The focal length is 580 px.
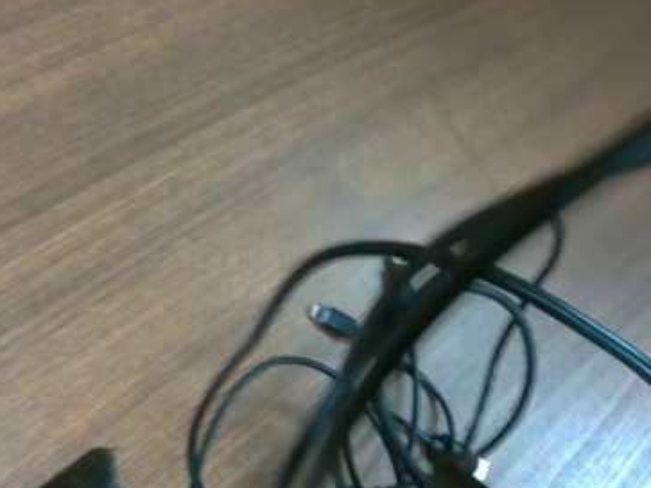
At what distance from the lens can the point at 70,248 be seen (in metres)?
0.267

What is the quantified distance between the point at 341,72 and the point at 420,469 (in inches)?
9.34

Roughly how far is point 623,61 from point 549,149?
0.439 feet

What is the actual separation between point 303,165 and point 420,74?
0.118 m

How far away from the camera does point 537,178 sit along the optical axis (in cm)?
40.6

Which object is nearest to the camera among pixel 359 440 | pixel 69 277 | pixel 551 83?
pixel 69 277

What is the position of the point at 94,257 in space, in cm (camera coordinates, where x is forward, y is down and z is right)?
(27.0, 0.6, -11.1)

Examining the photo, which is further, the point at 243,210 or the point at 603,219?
the point at 603,219

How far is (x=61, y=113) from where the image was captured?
288mm

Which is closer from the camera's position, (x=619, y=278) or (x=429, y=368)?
(x=429, y=368)

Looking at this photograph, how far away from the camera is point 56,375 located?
0.806 ft

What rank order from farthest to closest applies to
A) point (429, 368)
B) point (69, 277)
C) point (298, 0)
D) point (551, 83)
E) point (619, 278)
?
point (551, 83) → point (619, 278) → point (298, 0) → point (429, 368) → point (69, 277)

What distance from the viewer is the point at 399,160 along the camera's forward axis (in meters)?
0.364

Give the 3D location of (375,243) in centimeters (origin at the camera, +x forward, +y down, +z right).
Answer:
(33.5, 0.0, 2.8)

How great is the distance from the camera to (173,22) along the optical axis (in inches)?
13.12

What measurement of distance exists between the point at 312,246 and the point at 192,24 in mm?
148

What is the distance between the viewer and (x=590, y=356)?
372 mm

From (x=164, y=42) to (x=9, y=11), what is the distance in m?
0.080

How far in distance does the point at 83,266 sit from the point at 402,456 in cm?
18.3

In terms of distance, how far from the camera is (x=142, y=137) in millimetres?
301

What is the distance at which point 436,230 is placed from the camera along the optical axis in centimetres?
35.7

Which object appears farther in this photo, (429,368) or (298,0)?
(298,0)

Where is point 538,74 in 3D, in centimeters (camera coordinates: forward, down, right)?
(44.4, -12.3, 15.5)
